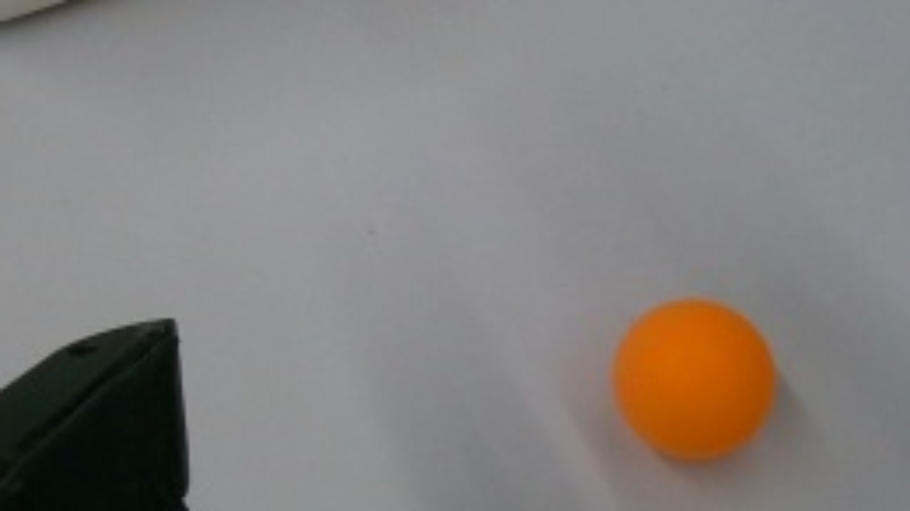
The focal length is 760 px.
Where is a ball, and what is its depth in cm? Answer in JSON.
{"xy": [694, 379], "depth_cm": 18.1}
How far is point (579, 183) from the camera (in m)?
0.249
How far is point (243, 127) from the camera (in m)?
0.269
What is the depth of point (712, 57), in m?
0.272
